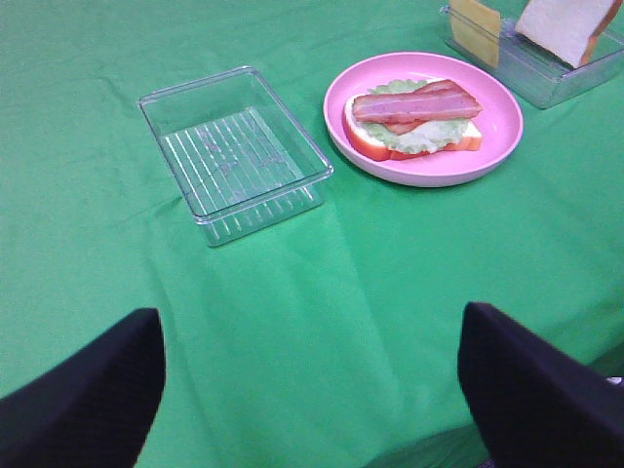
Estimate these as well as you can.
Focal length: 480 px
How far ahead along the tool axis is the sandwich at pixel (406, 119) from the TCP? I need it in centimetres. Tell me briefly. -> 40.4 centimeters or so.
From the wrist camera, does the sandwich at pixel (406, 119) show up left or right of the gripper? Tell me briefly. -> From what I can see, right.
